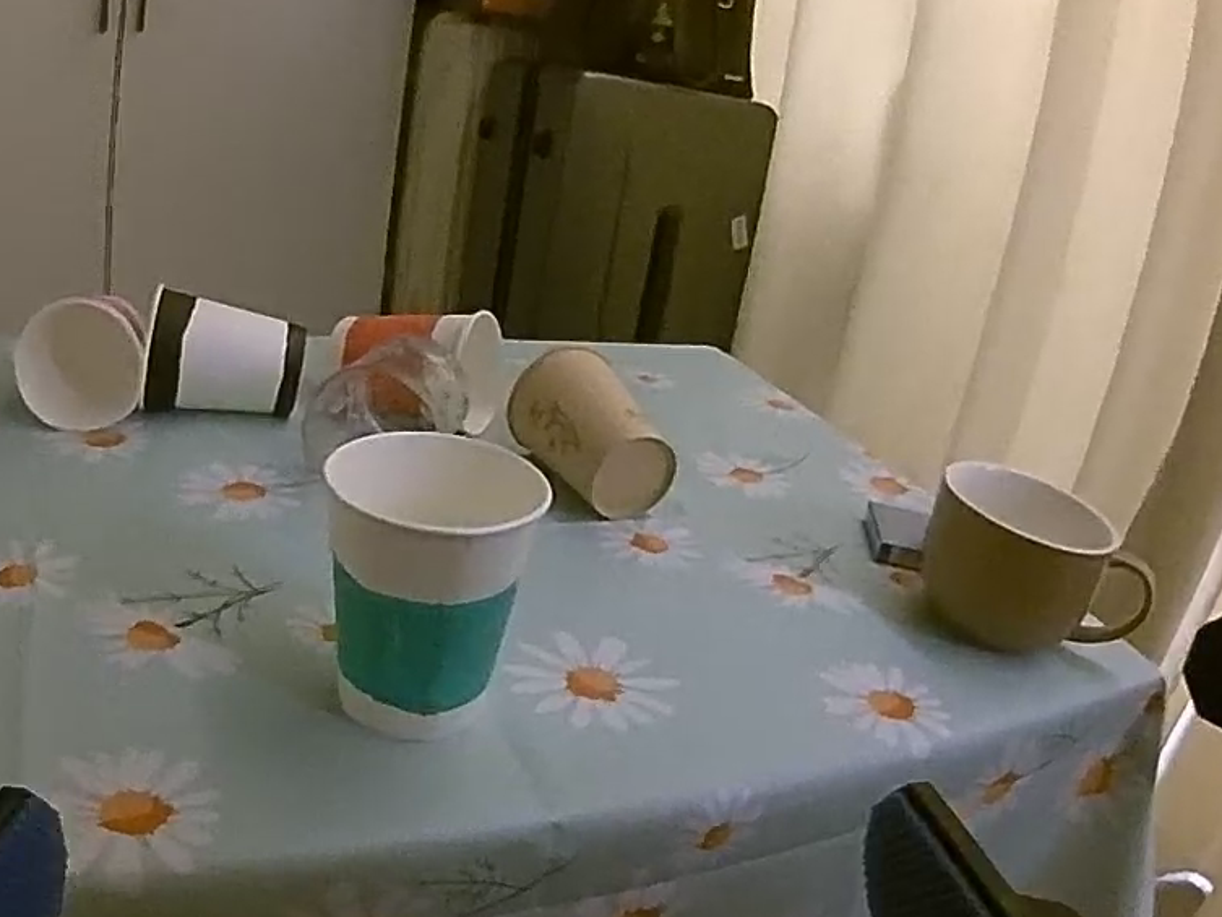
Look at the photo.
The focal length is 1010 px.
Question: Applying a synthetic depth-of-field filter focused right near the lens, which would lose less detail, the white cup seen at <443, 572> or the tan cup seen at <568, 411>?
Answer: the white cup

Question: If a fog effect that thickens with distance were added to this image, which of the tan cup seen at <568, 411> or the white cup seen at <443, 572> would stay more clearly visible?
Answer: the white cup

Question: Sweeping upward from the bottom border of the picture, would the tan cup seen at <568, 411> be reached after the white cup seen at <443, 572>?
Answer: yes

